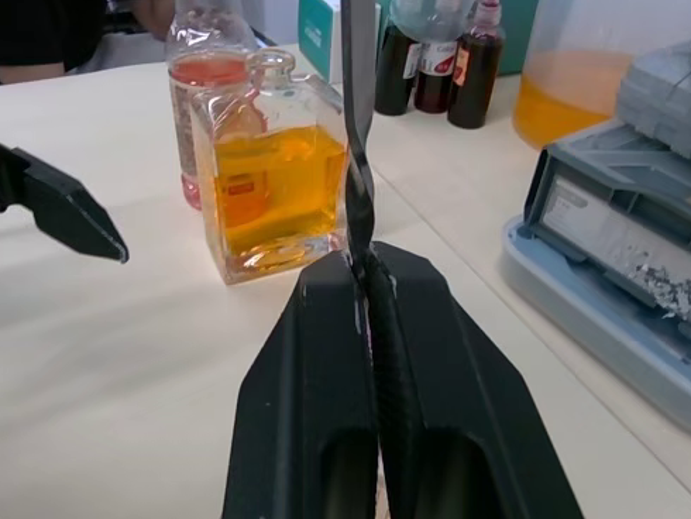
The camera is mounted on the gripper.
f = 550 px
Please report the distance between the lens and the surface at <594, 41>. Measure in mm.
452
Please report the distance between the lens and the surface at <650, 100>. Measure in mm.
346
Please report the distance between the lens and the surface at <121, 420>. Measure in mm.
284
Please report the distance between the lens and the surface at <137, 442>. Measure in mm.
277
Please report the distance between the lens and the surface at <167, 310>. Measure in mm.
343
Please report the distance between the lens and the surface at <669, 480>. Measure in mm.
292
